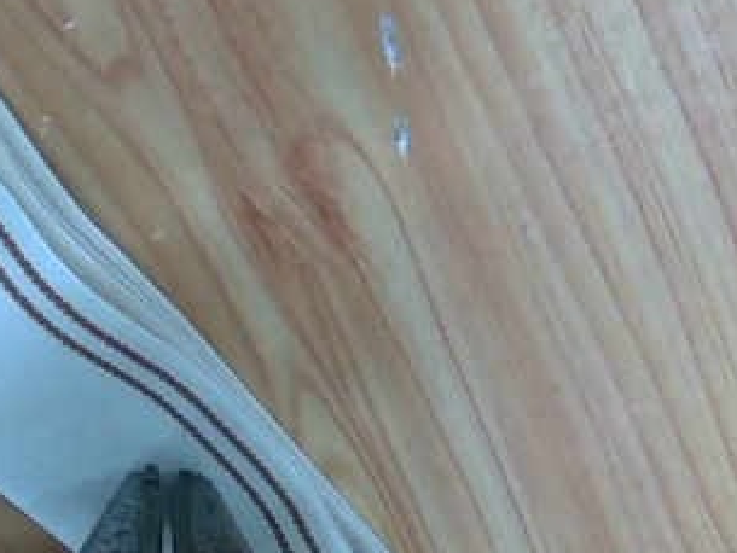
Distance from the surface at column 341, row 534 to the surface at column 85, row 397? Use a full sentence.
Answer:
The real-world distance between the surface at column 85, row 397 and the surface at column 341, row 534 is approximately 1.7 inches.
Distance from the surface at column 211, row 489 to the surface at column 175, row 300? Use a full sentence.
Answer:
The real-world distance between the surface at column 175, row 300 and the surface at column 211, row 489 is approximately 1.0 inches.
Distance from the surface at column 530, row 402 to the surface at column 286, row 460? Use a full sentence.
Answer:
The real-world distance between the surface at column 286, row 460 and the surface at column 530, row 402 is approximately 1.3 inches.
